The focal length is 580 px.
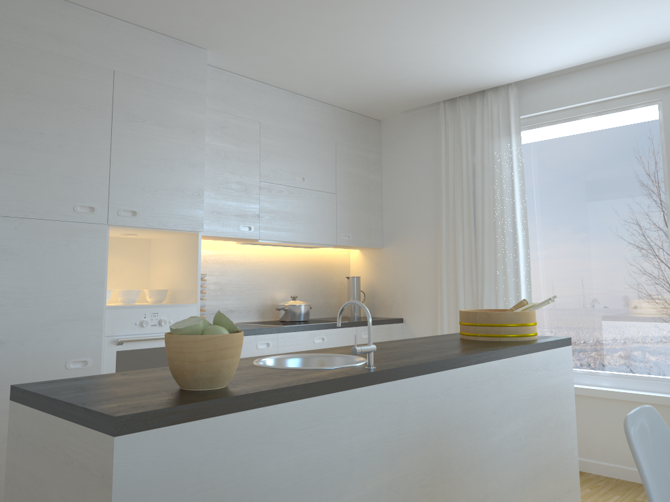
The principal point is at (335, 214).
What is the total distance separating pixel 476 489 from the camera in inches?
84.3

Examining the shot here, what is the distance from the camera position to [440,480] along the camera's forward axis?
1980mm

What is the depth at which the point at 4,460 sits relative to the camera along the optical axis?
2614mm

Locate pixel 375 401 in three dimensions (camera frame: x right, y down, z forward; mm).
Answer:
(125, 571, 1770)

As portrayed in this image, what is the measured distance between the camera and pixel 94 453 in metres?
1.22

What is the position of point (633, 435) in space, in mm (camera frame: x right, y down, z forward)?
(704, 521, 1364)

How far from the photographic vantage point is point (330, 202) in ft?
15.2

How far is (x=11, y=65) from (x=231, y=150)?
1482 mm

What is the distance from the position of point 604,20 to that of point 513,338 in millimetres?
1906

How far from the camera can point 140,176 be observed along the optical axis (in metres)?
3.23

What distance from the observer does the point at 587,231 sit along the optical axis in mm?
3997

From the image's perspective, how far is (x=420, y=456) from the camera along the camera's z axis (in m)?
1.91

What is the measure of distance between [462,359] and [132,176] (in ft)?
6.71

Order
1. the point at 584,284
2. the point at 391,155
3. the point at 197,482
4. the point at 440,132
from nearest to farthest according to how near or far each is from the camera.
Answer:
the point at 197,482 < the point at 584,284 < the point at 440,132 < the point at 391,155

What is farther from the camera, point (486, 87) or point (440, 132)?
point (440, 132)

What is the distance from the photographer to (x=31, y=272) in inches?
109

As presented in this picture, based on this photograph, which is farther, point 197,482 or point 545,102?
point 545,102

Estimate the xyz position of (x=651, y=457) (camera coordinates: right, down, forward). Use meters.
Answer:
(0.78, 0.60, 1.43)

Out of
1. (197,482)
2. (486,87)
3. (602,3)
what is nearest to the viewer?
(197,482)

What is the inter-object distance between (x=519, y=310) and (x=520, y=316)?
172 millimetres

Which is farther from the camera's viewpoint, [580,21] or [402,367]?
[580,21]

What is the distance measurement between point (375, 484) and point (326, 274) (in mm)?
3375

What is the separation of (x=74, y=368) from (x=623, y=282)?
132 inches
